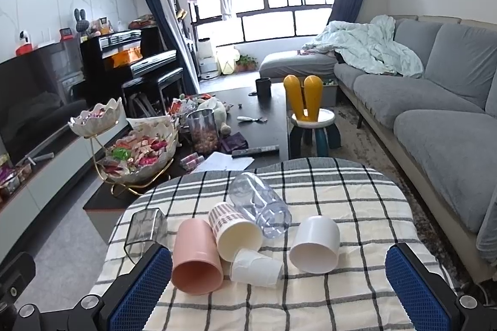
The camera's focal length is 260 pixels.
The small white paper cup at (252, 268), length end to end, in cm?
Answer: roughly 6.7cm
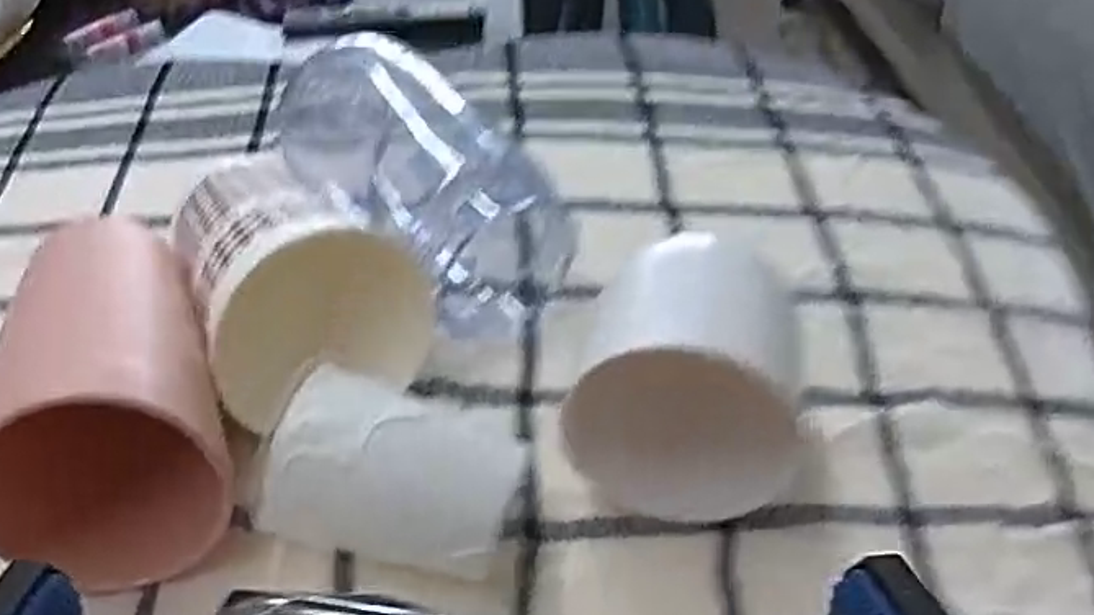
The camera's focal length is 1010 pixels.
The white cup at (681, 421), length end to end, in cm?
Answer: roughly 8.4cm
